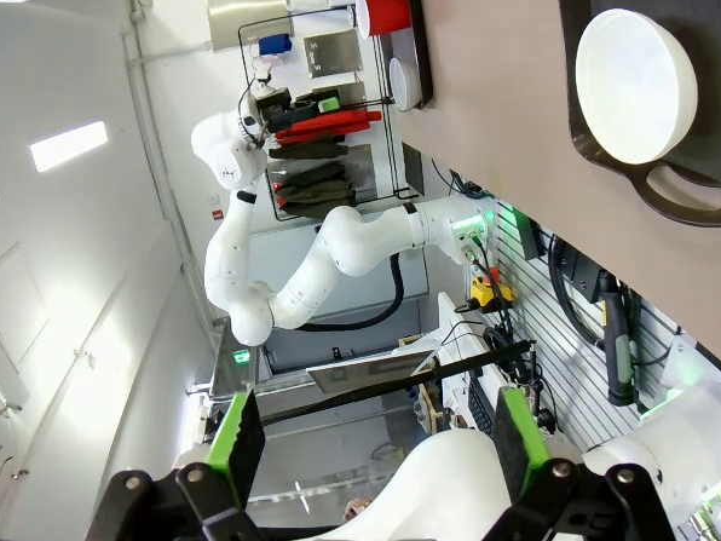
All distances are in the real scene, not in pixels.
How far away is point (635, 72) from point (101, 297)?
2909 millimetres

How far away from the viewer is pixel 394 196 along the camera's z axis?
167.52 inches

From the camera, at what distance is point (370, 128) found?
400.8cm

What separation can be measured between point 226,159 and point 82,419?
1.923 metres

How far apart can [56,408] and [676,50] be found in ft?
8.113

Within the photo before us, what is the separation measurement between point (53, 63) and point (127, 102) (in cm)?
110.2

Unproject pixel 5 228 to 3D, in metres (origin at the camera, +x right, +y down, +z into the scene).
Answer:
(-1.712, -0.214, 1.615)

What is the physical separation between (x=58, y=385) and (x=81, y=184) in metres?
1.298

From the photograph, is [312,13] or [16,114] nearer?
[16,114]

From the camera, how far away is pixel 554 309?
809mm

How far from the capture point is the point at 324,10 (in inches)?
136.96

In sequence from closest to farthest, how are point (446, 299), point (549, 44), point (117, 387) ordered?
point (549, 44), point (446, 299), point (117, 387)

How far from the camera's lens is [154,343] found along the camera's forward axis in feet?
10.242

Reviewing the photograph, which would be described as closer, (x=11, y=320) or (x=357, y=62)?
(x=11, y=320)

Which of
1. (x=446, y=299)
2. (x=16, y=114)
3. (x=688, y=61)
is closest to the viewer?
(x=688, y=61)

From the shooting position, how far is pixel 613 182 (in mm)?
366

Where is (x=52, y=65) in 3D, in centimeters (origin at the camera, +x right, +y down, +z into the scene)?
(-193.6, -129.0, 205.6)

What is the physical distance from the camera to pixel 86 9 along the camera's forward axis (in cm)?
242.1

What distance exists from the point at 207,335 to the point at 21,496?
10.325 ft

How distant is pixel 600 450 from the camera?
0.377 m

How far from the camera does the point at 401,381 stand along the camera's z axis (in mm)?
772

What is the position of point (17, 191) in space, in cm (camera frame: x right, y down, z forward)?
(-175.5, -41.1, 173.3)

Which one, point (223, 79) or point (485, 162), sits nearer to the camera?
point (485, 162)
